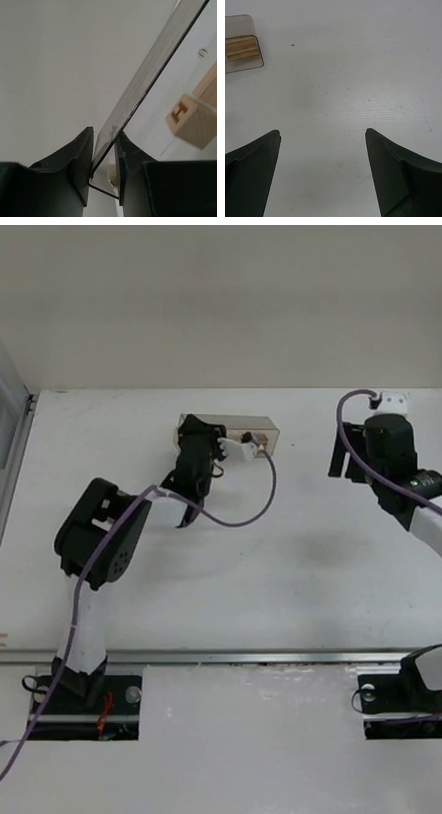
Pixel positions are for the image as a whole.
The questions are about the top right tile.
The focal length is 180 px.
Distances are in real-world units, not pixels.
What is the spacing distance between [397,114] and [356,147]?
0.10 meters

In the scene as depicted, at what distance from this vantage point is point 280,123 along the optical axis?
1.154 feet

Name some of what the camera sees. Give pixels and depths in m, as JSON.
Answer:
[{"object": "bare table", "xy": [364, 68], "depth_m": 0.359}, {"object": "wood blocks", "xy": [240, 47], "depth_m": 0.350}]

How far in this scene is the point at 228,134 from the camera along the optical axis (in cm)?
35.5

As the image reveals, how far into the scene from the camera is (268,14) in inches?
15.49

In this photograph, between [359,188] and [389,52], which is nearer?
[359,188]

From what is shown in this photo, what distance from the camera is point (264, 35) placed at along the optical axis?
38.5 centimetres

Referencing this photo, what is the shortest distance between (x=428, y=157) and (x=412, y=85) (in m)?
0.14

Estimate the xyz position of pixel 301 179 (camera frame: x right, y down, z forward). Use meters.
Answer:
(-0.061, 0.134, 0.332)

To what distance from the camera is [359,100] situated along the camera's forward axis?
0.35 metres

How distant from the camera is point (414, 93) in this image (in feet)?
1.13

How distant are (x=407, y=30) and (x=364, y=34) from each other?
85 millimetres

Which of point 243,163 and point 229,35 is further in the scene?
point 229,35

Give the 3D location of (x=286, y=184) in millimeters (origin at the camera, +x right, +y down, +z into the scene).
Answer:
(-89, 143, 332)

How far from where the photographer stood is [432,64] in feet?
1.16

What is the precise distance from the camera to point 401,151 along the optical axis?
0.09m

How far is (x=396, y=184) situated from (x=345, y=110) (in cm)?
26.6

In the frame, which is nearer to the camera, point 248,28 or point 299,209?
point 299,209
